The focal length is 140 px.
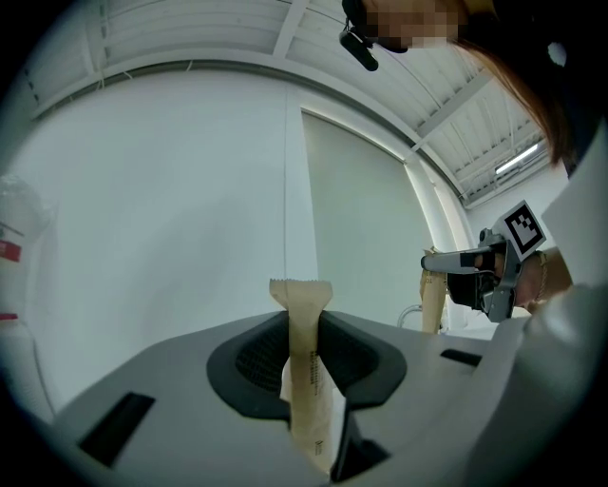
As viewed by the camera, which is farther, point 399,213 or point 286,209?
point 399,213

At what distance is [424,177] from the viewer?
5.226 feet

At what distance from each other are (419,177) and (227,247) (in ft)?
8.038

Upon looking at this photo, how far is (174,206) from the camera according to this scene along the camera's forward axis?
35.3 centimetres

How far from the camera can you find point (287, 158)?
0.581 meters

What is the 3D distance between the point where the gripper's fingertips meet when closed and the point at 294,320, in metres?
0.022

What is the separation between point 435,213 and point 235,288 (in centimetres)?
225.4

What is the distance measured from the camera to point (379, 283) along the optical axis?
795mm

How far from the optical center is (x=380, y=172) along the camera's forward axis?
4.203 ft

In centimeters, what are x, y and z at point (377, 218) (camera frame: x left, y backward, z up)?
(-55.1, -99.3, 18.2)

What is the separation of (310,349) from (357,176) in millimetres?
1235

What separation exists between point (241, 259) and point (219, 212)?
0.165m

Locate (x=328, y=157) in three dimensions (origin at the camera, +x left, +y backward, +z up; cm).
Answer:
(-18.8, -100.1, 65.6)

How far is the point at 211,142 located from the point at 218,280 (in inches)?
22.04

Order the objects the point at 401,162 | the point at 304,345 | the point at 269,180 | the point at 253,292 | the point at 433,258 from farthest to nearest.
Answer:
the point at 401,162 → the point at 269,180 → the point at 253,292 → the point at 433,258 → the point at 304,345

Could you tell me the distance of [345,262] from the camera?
0.742 m

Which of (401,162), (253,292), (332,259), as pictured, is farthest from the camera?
(401,162)

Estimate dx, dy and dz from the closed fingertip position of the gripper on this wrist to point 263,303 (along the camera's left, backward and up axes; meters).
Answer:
(0.119, -0.263, -0.117)

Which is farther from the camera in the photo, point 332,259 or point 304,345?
point 332,259

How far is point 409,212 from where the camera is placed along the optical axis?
128.6cm

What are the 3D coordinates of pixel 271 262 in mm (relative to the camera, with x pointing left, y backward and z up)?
(97, -420, -61)

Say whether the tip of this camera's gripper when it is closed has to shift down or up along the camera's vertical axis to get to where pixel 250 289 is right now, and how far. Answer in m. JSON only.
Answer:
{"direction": "down", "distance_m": 0.077}

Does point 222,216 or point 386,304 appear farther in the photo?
point 386,304

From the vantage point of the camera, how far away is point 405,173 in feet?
5.390

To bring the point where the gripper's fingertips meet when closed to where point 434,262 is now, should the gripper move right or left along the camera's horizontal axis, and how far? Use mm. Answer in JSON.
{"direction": "right", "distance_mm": 204}

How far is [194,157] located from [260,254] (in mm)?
464

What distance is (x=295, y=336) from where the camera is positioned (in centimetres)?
9.4
